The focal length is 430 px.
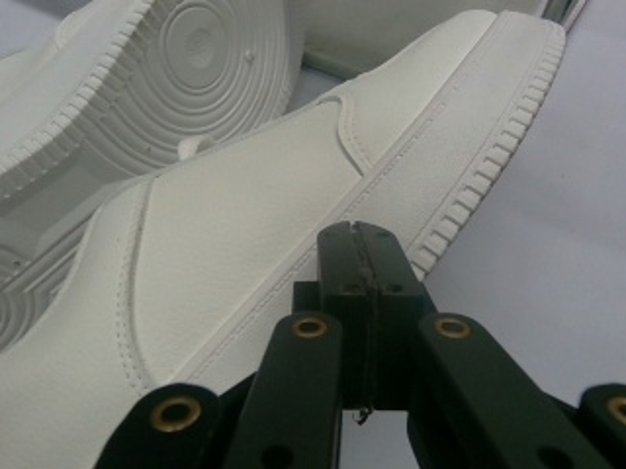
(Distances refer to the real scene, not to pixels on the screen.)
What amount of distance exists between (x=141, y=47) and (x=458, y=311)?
0.184 meters

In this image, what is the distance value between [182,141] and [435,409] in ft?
0.590

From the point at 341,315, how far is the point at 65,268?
159 mm

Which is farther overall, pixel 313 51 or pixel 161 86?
pixel 313 51

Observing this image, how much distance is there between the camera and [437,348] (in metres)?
0.066

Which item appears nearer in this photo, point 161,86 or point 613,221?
point 161,86

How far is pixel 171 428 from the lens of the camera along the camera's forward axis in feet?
0.174

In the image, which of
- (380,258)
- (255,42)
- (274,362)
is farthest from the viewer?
(255,42)

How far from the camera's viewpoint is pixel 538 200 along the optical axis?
0.763 ft

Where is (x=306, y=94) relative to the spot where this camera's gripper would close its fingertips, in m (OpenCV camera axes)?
(-0.014, -0.102, 0.178)

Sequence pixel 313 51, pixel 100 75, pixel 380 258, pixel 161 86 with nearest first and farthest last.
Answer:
pixel 380 258 < pixel 100 75 < pixel 161 86 < pixel 313 51

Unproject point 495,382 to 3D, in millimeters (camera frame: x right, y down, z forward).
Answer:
(25, 20, 58)

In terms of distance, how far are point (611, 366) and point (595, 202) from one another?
0.296 feet

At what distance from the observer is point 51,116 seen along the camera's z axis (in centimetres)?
16.4

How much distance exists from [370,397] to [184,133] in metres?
0.169

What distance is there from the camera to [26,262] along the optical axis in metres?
0.173

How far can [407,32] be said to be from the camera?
0.317 meters

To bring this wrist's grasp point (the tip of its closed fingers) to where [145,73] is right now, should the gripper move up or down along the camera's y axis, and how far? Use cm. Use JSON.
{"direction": "up", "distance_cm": 7.5}

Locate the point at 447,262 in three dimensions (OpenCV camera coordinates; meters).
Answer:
(0.069, 0.015, 0.219)

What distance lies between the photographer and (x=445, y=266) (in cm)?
21.7

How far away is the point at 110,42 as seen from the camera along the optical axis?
169mm

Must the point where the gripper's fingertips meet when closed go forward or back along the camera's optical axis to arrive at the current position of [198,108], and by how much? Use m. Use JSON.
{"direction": "forward", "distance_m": 0.096}

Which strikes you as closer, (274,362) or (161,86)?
(274,362)

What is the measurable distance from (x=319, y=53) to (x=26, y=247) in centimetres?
22.9

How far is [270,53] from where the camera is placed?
0.762ft

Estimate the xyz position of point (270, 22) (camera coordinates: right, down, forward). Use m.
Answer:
(-0.022, -0.111, 0.222)

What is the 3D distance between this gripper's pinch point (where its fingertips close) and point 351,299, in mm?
34
